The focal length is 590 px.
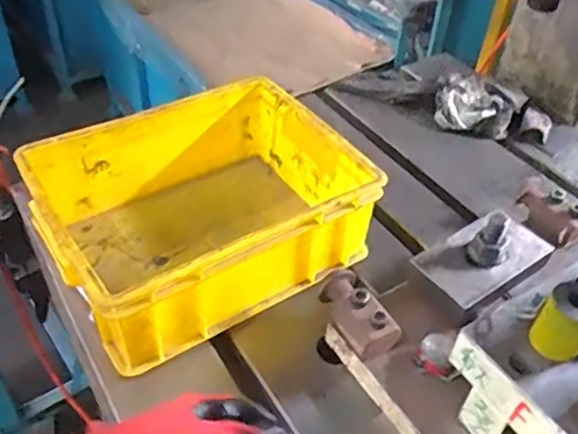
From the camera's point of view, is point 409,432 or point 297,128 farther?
point 297,128

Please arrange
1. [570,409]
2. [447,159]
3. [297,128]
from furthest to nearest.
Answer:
[447,159] > [297,128] > [570,409]

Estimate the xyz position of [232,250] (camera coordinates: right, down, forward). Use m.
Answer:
(-0.056, 0.033, 0.587)

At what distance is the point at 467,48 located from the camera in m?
1.95

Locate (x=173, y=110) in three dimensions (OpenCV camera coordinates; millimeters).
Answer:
(-156, -143, 793)

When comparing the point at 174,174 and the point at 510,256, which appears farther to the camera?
the point at 174,174

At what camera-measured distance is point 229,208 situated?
0.81m

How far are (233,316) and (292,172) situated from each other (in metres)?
0.26

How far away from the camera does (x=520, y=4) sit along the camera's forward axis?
1.15m

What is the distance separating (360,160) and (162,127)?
27.4 cm

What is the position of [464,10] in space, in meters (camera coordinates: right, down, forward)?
(0.558, -0.655, 1.874)

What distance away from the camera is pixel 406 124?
1035mm

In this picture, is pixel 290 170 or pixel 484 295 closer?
pixel 484 295

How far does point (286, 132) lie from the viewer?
82.1cm

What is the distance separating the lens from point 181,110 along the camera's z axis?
80.0 centimetres

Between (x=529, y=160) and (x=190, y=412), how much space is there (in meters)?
0.76

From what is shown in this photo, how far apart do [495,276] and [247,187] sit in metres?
0.36

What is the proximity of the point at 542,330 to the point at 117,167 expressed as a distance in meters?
0.55

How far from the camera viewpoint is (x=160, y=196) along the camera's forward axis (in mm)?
834

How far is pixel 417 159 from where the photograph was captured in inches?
39.14

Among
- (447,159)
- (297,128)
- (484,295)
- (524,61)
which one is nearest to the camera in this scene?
(484,295)

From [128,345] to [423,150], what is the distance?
2.041 feet

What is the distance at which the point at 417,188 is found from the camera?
39.71 inches
